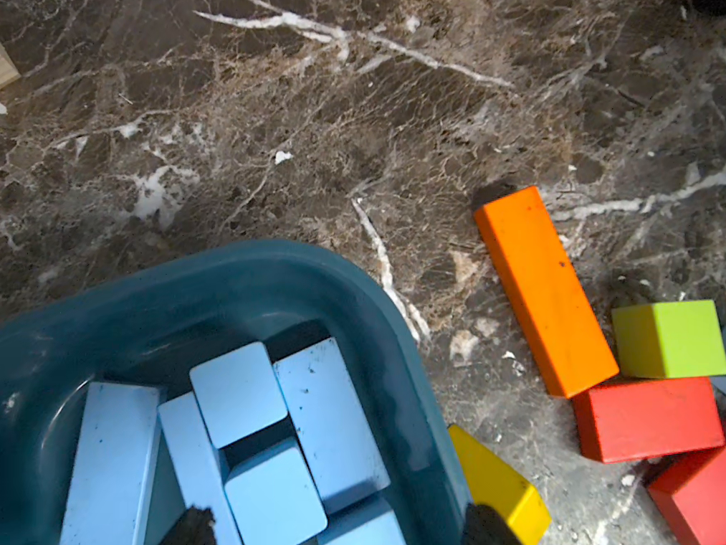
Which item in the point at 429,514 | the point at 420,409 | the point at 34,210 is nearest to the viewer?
the point at 420,409

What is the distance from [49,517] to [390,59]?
0.823 feet

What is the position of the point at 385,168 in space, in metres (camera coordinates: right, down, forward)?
(0.010, -0.049, 0.242)

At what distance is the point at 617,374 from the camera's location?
241 millimetres

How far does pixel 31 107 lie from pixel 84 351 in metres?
0.121

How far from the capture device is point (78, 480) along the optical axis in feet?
0.599

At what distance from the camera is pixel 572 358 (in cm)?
22.5

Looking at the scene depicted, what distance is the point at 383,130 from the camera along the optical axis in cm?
24.6

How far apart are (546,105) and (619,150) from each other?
0.045 meters

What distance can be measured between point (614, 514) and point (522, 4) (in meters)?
0.248

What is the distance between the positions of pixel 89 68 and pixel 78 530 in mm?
194

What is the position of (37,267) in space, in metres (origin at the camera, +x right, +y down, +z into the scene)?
(-0.147, -0.002, 0.208)

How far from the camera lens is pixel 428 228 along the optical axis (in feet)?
0.789

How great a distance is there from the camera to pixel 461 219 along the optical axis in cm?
24.4

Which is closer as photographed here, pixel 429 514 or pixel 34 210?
pixel 429 514

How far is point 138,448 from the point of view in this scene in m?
0.188

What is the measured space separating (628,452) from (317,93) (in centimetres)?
21.2

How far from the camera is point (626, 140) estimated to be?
26.7 cm

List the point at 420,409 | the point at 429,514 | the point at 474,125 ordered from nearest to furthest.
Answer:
the point at 420,409 < the point at 429,514 < the point at 474,125

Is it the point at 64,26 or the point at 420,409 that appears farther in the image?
the point at 64,26

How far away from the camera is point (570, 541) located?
0.226 m

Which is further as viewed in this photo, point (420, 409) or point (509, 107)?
point (509, 107)

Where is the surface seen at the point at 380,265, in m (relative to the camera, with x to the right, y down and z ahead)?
(0.008, -0.004, 0.234)
